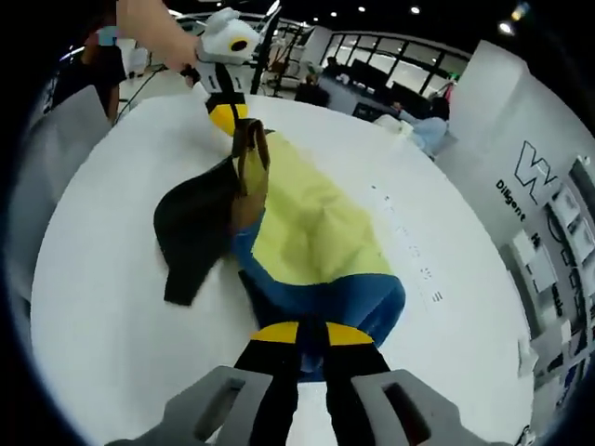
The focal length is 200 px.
Estimate the camera's range to pixel (204, 347). Measure in cm. Reply in plain English.

Looks like 12.4 cm.

Check which of pixel (262, 266) and pixel (323, 86) is farther from the camera. Reply in plain English.

My answer is pixel (323, 86).

At what distance from the camera does pixel (298, 256) appear (cm)? Reply in plain English.

The camera is 18.8 cm from pixel (298, 256).

What's the camera's distance to pixel (406, 308) (cm)? Reply in plain English.

Its depth is about 21.3 cm.

Estimate depth: pixel (173, 268). Measure in cm. Reply in plain English.

It's roughly 14.5 cm from the lens.

I'm checking: pixel (298, 203) further than 40 cm from the camera?

Nope

